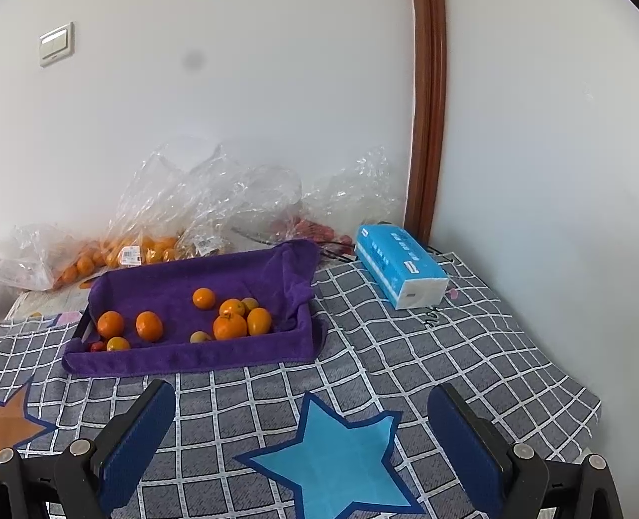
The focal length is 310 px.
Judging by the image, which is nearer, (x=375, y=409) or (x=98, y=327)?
(x=375, y=409)

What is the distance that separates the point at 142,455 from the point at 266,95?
2.028 ft

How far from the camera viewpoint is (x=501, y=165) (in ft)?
1.552

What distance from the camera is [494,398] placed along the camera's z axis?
282mm

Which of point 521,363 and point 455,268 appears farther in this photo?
point 455,268

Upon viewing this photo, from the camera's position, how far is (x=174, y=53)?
1.470 feet

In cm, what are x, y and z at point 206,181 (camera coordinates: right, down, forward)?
(-21.2, -15.2, 54.4)

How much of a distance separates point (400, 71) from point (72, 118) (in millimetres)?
705

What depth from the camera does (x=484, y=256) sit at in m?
0.550

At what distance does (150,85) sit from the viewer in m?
0.464

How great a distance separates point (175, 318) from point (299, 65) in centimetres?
52.2

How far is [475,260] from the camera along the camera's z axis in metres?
0.582

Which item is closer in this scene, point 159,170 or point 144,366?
point 144,366

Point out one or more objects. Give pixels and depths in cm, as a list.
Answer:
- blue star [336, 461]: 23.4 cm
- blue tissue pack [401, 271]: 40.9 cm
- purple towel [196, 353]: 31.5 cm

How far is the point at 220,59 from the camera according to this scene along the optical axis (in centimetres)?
48.3

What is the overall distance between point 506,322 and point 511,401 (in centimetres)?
18.5

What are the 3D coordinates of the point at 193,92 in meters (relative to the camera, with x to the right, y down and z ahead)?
(-0.236, -0.334, 0.500)

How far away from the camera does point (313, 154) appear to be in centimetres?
63.0
